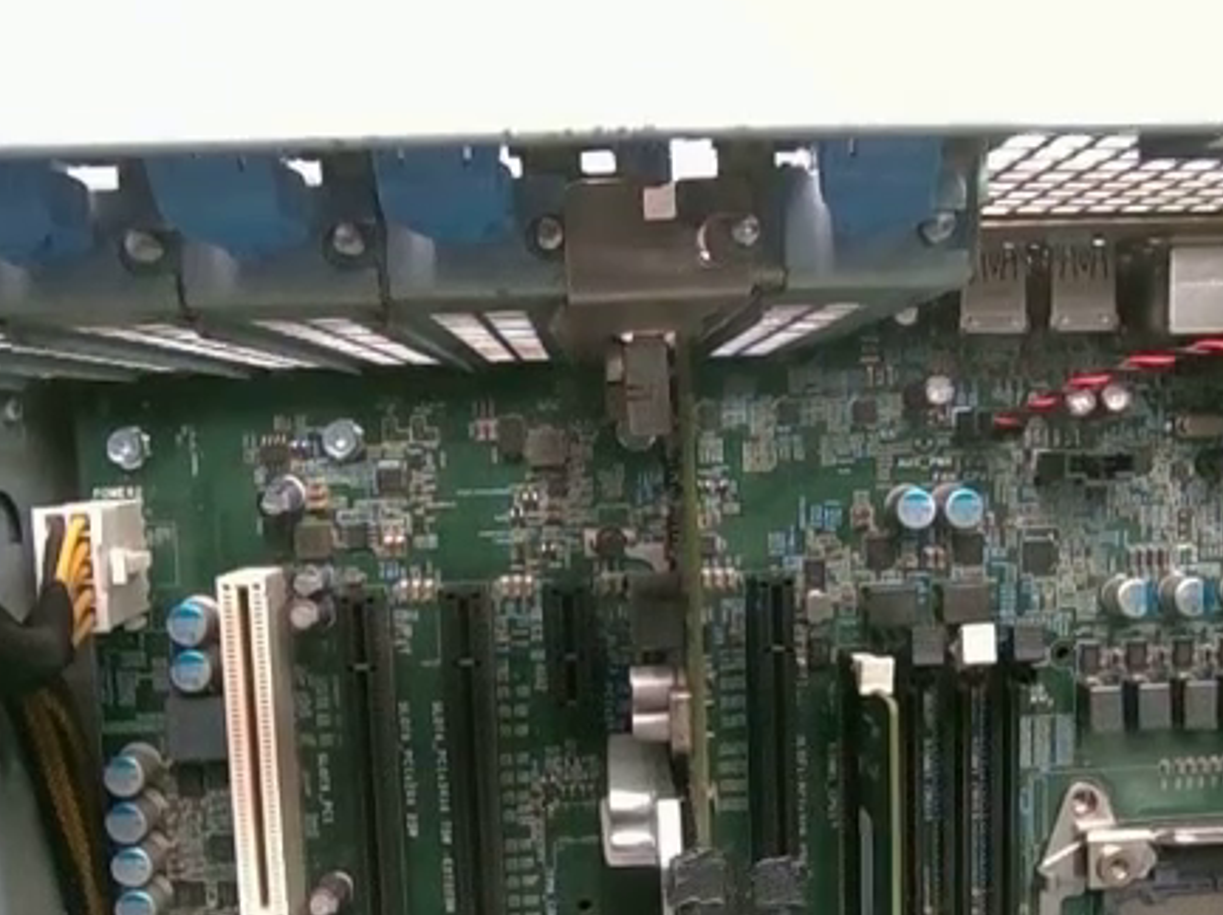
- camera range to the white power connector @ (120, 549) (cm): 20.7
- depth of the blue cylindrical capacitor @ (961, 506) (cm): 22.7
